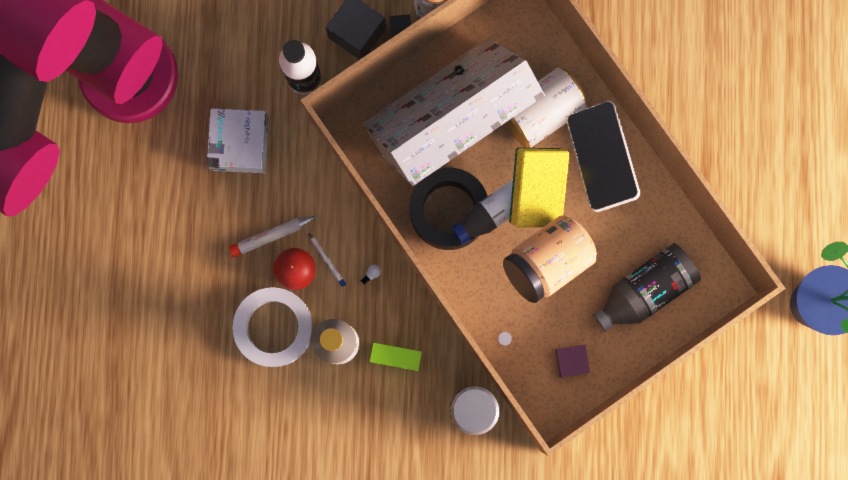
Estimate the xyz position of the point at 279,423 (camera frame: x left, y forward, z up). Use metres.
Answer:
(0.210, 1.886, -0.267)

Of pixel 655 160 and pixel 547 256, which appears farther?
pixel 655 160

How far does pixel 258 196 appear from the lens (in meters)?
1.924

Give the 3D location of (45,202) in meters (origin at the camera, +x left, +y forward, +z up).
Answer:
(0.561, 1.924, 0.056)

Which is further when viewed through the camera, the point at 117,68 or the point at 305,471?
the point at 305,471

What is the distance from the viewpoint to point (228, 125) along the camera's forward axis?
1.891 meters

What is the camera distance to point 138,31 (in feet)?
5.722

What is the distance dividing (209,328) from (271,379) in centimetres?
11.8

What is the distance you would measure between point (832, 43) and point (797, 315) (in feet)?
1.384

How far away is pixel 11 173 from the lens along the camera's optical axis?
1577 millimetres

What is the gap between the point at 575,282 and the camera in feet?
6.249

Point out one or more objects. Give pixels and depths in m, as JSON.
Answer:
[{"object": "jar", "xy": [550, 258], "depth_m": 1.742}]

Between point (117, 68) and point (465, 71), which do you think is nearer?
point (117, 68)

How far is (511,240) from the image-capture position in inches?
75.27

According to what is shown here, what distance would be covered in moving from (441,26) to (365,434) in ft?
1.996

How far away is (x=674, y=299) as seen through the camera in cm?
190.1

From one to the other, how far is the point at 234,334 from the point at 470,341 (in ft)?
1.154

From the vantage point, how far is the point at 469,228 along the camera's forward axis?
1.829 meters
